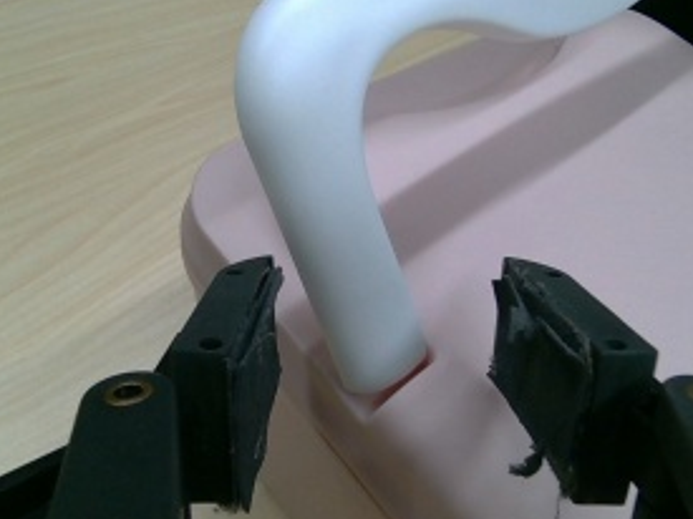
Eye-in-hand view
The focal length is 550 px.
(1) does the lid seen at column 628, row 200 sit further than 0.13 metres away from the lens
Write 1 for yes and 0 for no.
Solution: 1
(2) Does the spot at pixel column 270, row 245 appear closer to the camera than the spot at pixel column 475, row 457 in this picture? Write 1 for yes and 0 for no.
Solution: 0
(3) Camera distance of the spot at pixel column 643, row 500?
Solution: About 0.071 metres.
